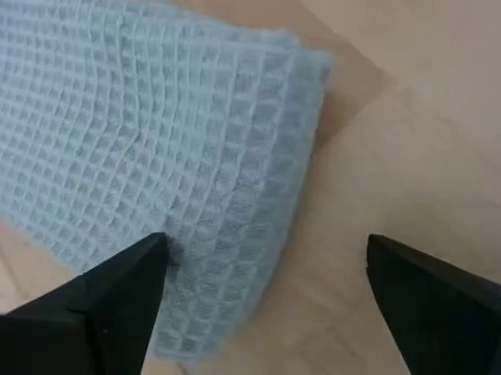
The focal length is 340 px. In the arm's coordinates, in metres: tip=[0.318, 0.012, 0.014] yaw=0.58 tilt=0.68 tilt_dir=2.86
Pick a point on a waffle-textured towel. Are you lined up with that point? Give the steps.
Waffle-textured towel: at (136, 107)
Where the gripper would land if it went straight down: (270, 245)
Error right in the picture: about -0.054 m
Error up in the picture: about 0.054 m
Picture right, in the arm's axes = (cos(yaw), sin(yaw)) = (cos(0.58), sin(0.58)) = (0.836, 0.548)
Picture up, in the arm's axes = (-sin(yaw), cos(yaw)) = (-0.548, 0.836)
Move = error right * picture right + error up * picture up = -0.054 * (0.836, 0.548) + 0.054 * (-0.548, 0.836) = (-0.075, 0.016) m
New position = tip + move = (0.318, 0.012) + (-0.075, 0.016) = (0.243, 0.028) m
Length of the move = sqrt((-0.075)^2 + 0.016^2) = 0.077 m
Lined up (within 0.02 m)? 0.077 >= 0.02, so no
